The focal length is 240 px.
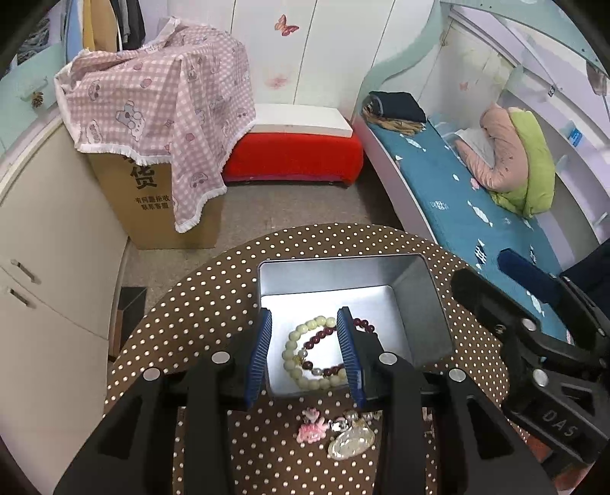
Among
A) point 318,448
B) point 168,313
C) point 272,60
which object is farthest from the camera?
point 272,60

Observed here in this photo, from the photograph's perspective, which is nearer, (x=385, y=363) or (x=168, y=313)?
(x=385, y=363)

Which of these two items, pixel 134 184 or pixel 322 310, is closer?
pixel 322 310

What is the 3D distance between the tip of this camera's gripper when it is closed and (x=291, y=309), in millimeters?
91

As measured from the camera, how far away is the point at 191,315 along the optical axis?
0.205 metres

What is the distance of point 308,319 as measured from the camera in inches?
8.51

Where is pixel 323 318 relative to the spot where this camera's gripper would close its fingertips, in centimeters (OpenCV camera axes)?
(1.6, 2.3, 8.0)

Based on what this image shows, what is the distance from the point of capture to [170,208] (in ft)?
2.633

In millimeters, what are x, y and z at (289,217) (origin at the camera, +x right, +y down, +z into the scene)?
(-88, -197, 1223)

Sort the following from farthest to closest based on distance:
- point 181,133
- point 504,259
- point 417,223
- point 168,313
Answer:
point 417,223, point 181,133, point 168,313, point 504,259

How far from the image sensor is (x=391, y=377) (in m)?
0.067

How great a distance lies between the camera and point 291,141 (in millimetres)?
1068

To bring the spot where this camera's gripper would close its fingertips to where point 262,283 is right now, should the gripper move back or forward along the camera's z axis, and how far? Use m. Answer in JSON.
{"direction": "forward", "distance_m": 0.067}

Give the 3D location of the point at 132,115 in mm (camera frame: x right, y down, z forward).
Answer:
(-484, -391, 435)

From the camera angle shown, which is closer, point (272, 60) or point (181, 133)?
point (181, 133)

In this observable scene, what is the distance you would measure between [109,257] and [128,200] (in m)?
0.273

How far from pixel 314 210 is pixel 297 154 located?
1.055 feet

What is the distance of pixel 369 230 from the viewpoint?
294 mm

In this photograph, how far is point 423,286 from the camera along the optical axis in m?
0.195

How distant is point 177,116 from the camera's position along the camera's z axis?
1.522ft

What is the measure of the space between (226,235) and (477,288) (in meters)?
1.131

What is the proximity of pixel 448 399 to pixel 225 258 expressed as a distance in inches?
9.16

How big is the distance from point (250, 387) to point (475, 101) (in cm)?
208.0

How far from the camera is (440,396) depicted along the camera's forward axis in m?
0.060

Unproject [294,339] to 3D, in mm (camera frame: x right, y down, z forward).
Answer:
(-10, 76, 205)

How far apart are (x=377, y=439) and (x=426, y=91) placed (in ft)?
5.787

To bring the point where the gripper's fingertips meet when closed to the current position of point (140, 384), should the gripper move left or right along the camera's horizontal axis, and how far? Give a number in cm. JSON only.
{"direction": "left", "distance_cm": 5.4}
